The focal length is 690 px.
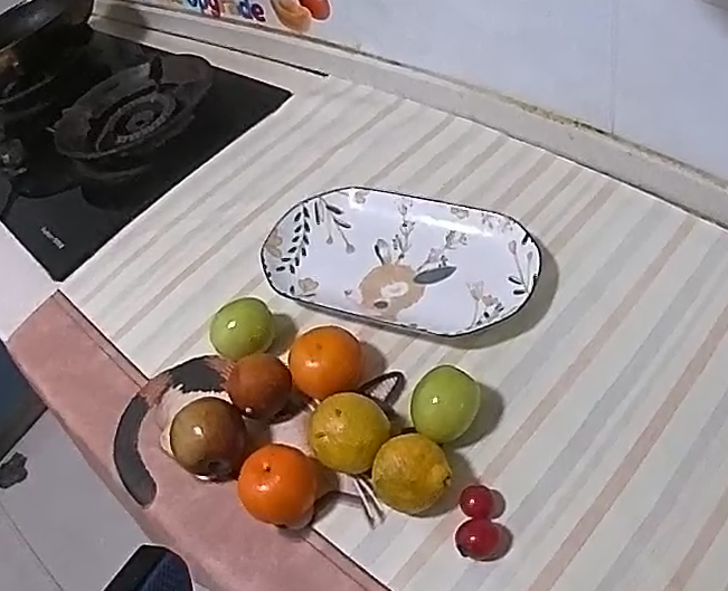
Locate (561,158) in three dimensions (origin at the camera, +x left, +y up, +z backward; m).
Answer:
(-0.216, 0.156, -0.739)

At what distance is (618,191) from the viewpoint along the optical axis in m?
0.69

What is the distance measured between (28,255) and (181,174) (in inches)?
9.03

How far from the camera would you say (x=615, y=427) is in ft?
1.70

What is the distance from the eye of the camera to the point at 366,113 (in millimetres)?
863

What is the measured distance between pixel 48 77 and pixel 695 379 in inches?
42.85

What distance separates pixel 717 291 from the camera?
0.58 metres

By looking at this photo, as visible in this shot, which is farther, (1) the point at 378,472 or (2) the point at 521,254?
(2) the point at 521,254

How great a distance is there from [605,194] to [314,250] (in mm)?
307

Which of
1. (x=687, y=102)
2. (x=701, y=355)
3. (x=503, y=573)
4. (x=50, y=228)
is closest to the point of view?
(x=503, y=573)

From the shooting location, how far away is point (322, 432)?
513 mm

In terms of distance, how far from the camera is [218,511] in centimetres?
54.3

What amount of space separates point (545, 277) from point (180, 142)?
0.54 m

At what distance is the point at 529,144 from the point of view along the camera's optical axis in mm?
764

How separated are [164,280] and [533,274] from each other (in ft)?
1.29

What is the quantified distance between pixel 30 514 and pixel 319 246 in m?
1.25

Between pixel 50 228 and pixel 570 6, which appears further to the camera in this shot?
pixel 50 228

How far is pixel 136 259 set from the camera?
0.77 meters

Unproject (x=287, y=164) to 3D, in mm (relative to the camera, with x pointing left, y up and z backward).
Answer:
(94, 158, -825)

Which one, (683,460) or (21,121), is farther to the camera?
(21,121)

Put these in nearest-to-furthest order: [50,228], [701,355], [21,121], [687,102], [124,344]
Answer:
[701,355] < [687,102] < [124,344] < [50,228] < [21,121]

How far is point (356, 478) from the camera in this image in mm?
538

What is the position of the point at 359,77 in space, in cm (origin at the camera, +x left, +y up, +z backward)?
(1.2, 29.4, -90.4)
